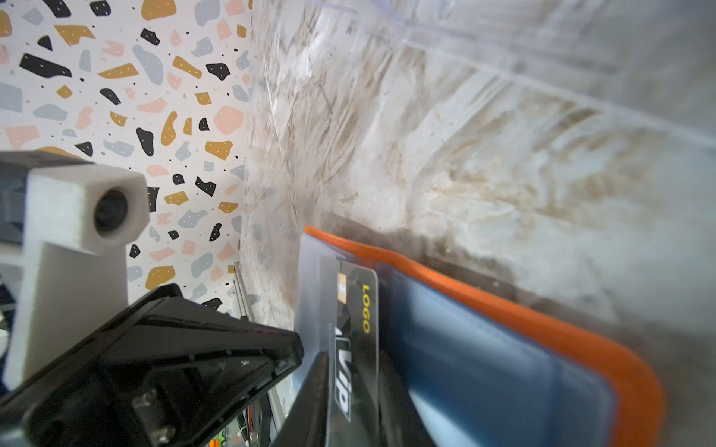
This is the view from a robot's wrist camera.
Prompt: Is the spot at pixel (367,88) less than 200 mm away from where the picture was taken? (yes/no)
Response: Yes

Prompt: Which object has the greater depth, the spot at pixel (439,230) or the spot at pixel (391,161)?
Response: spot at pixel (391,161)

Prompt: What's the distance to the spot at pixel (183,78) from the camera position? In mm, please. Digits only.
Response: 507

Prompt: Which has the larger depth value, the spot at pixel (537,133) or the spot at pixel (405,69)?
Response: spot at pixel (405,69)

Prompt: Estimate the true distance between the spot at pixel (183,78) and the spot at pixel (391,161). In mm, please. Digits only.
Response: 592

